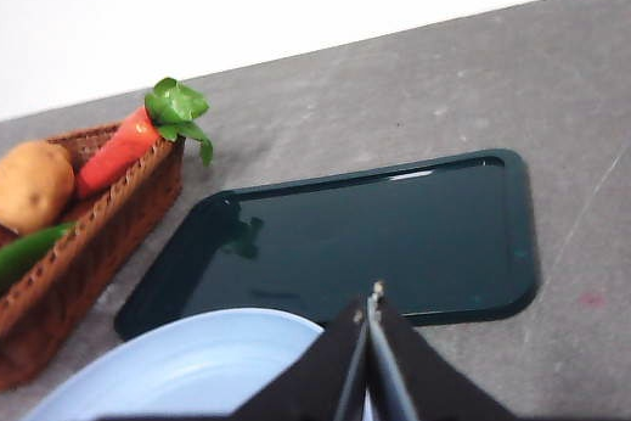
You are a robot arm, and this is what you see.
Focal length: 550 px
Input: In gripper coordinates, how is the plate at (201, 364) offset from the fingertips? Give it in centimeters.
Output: 9.4 centimeters left, 12.5 centimeters down, 14.2 centimeters forward.
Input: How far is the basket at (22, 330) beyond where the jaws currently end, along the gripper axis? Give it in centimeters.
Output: 14.9 centimeters.
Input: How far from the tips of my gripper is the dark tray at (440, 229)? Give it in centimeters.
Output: 21.8 centimeters.
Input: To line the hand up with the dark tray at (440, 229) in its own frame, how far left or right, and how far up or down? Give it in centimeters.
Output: 4.6 centimeters right, 6.8 centimeters down.
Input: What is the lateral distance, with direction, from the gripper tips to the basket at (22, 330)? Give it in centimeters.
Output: 19.5 centimeters left.
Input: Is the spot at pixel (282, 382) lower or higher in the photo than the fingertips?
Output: Lower.
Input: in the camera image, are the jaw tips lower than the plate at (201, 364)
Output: No.
